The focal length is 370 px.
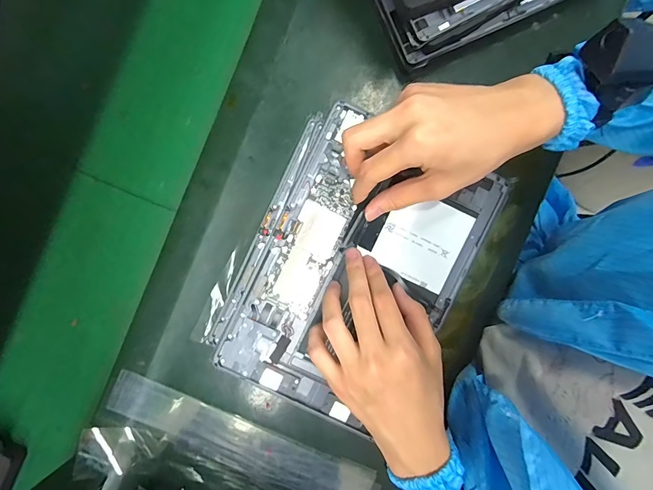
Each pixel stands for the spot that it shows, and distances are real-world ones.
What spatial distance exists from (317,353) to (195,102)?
1.069 feet

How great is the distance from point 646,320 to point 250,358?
0.960 ft

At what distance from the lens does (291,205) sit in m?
0.317

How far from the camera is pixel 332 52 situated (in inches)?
16.29

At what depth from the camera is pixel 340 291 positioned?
1.011ft

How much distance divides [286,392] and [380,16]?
1.315 feet

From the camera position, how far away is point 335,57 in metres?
0.414

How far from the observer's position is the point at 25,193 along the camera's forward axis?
1.805 feet

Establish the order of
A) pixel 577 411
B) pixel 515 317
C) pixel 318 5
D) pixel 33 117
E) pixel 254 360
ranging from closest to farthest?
pixel 577 411 → pixel 254 360 → pixel 515 317 → pixel 318 5 → pixel 33 117

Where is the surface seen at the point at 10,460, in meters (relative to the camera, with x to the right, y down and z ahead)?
(-0.373, 0.254, 0.437)

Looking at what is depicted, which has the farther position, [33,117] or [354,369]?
[33,117]

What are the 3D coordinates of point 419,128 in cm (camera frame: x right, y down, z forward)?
(6.0, -7.5, 23.5)

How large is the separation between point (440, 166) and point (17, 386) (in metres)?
0.534

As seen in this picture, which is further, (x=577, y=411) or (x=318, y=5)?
(x=318, y=5)

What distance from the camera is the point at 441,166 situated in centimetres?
25.2

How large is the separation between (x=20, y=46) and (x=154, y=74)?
0.232 meters

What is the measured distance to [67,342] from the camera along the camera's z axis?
43.9 cm

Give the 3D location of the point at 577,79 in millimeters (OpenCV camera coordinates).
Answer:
(175, -116, 253)

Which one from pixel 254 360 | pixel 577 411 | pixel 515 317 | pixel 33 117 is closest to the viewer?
pixel 577 411

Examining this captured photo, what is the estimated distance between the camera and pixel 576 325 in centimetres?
27.8

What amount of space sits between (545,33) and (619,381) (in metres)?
0.394

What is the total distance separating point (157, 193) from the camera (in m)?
0.436

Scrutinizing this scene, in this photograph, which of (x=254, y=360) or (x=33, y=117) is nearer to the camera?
(x=254, y=360)
